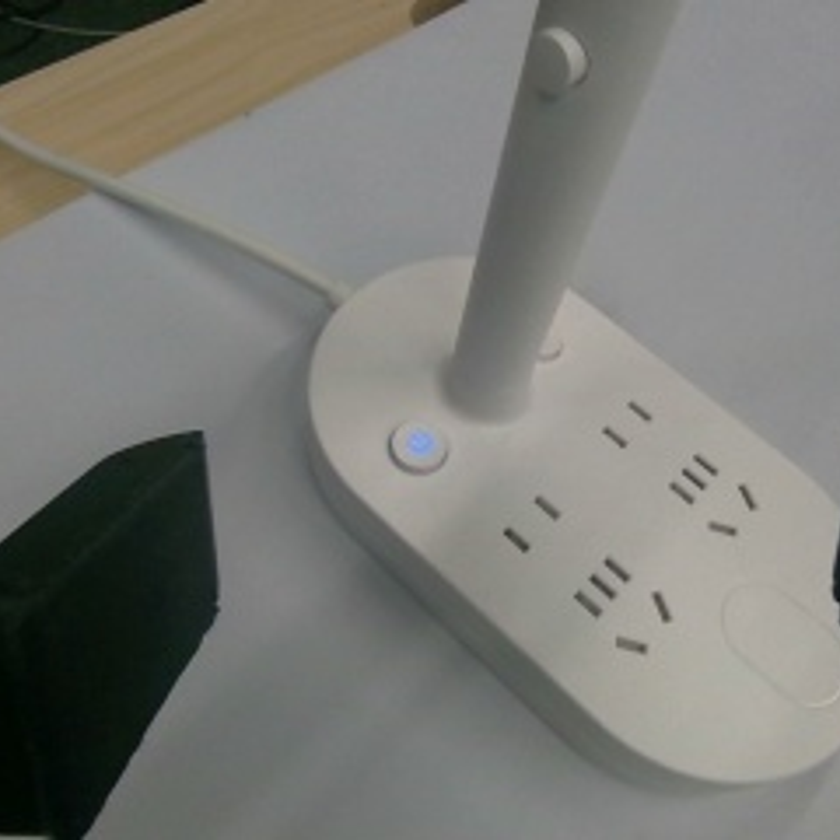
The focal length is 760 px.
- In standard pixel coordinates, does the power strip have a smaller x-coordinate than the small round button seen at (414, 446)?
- no
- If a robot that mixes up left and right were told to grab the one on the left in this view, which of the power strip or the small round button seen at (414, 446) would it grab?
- the power strip
